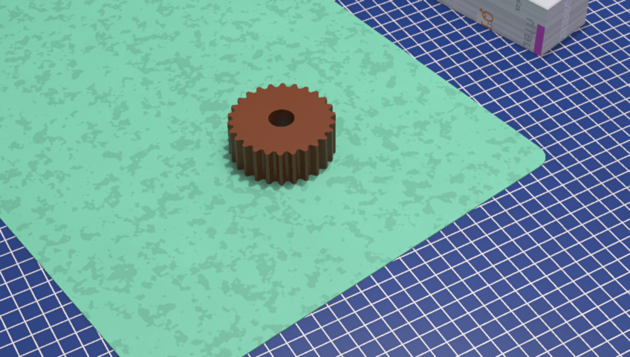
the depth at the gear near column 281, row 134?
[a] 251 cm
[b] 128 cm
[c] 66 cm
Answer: [c]
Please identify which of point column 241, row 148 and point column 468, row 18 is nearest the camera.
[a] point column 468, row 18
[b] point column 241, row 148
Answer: [b]
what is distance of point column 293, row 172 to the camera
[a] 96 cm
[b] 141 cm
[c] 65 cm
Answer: [c]
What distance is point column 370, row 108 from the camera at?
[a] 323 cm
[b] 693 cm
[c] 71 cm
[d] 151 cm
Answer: [c]
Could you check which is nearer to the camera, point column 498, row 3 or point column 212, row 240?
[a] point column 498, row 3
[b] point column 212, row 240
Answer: [b]
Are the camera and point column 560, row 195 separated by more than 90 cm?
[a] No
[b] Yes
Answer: [a]
